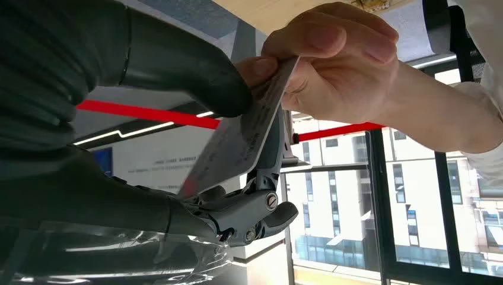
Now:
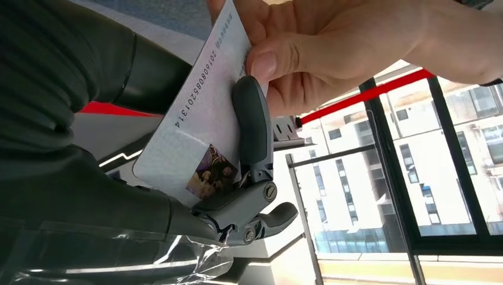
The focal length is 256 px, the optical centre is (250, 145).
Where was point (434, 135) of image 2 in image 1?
[427, 162]
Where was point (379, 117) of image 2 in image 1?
[376, 137]
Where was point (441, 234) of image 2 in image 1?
[417, 257]
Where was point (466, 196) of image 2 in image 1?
[447, 224]
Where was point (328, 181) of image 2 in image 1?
[317, 187]
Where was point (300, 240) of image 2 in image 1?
[279, 245]
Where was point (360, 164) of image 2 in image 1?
[351, 177]
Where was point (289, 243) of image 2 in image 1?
[268, 246]
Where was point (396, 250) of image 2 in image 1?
[371, 266]
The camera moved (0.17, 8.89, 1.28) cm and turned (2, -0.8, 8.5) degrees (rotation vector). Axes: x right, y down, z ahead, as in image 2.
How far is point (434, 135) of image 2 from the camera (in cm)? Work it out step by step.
Same point in image 1: (427, 162)
Lens distortion: small
Without the rotation = (427, 162) rotated by (-2, 0.8, -8.5) degrees = (434, 144)
Disparity in y = 144 - 135 = 9 px, too small to triangulate
Depth by eye ≈ 296.0 cm
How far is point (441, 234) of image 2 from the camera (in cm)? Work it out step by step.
Same point in image 1: (417, 257)
Lens distortion: small
Without the rotation = (417, 257) rotated by (-2, 0.8, -8.5) degrees = (440, 242)
Disparity in y = 242 - 234 = 8 px, too small to triangulate
Depth by eye ≈ 291.6 cm
